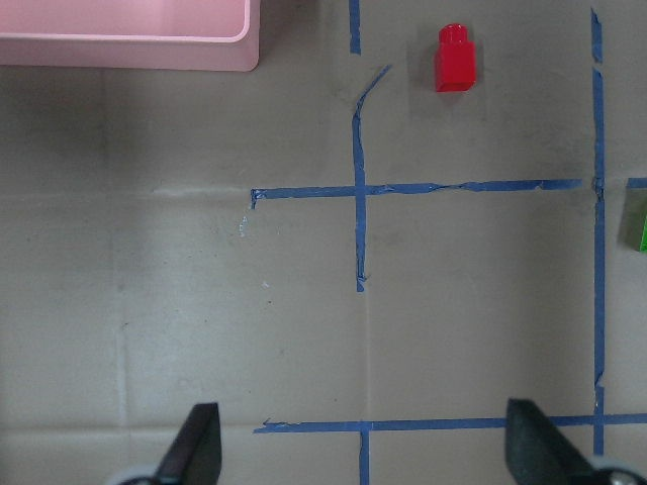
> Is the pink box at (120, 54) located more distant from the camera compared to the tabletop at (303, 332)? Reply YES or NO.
NO.
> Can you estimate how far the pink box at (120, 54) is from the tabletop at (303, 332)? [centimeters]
They're about 31.0 cm apart.
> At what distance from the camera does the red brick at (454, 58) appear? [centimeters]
43.3 cm or so.
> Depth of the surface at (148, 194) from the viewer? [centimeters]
Around 47.5 cm.
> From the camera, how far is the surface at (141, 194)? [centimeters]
I'd say 47.5 cm.
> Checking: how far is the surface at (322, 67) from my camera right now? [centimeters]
It's roughly 46.6 cm from the lens.
